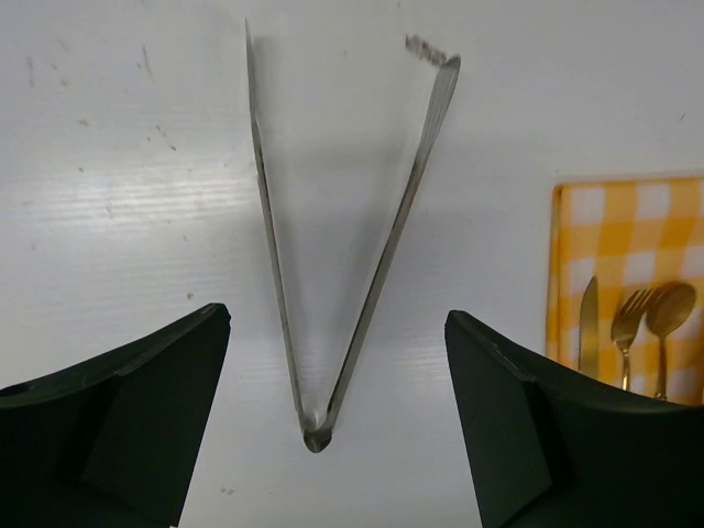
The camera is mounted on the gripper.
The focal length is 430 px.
Input: Quick check: how far is point <499, 251> from point <635, 317>?
A: 0.18 meters
B: 0.13 meters
C: 0.26 meters
D: 0.37 meters
Output: B
Input: What's the camera depth reading for point <259, 312>?
A: 0.14 meters
B: 0.29 meters
Output: B
Input: Along the viewing direction, how far away is point <635, 317>?
A: 0.33 meters
B: 0.99 meters
C: 0.57 meters
Output: A
Input: Quick check: how far is point <303, 292> from point <509, 418>?
A: 0.31 meters
B: 0.22 meters
Output: B
Input: Find the depth of point <600, 248>.
A: 0.59 meters
B: 0.32 meters
Output: B
Input: From where this photo was taken, how far away is point <509, 418>?
A: 0.09 meters
B: 0.06 meters
Output: A
Input: Under 0.2 meters from the camera, point <499, 251>?
A: No
B: Yes
Output: A
